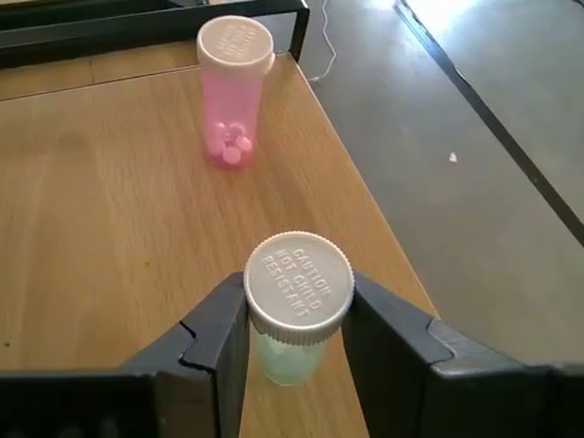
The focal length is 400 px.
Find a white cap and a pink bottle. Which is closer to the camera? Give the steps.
White cap: at (299, 281), depth ≈ 9.1 cm
Pink bottle: at (235, 40), depth ≈ 13.3 cm
Depths: 9.1 < 13.3
Answer: white cap
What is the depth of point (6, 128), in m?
0.18
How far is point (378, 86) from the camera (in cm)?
171.5
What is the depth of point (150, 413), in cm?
3.5
